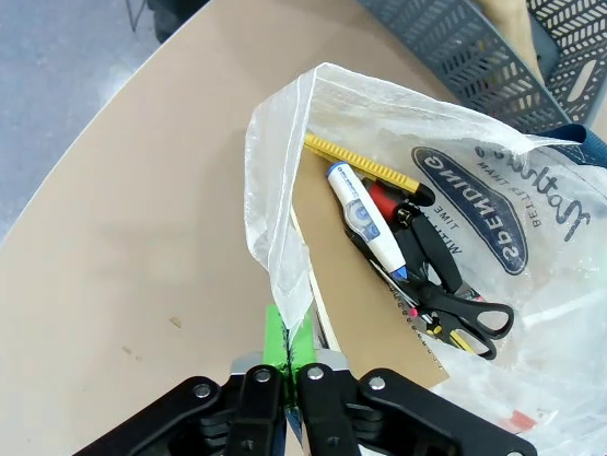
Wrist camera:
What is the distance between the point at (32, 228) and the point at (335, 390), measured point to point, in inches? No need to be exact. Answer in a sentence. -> The actual distance between the point at (32, 228) and the point at (335, 390) is close to 14 inches.
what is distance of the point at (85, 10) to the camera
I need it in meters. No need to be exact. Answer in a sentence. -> The estimated depth of the point at (85, 10) from the camera is 1.12 meters.
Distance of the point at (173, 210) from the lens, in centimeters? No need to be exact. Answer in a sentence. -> The point at (173, 210) appears at a camera distance of 35 centimeters.
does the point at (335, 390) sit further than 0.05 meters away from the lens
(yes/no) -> yes
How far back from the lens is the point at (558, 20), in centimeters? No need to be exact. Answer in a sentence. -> The depth of the point at (558, 20) is 40 centimeters.
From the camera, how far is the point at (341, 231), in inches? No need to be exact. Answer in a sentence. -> Relative to the camera, the point at (341, 231) sits at a depth of 12 inches.
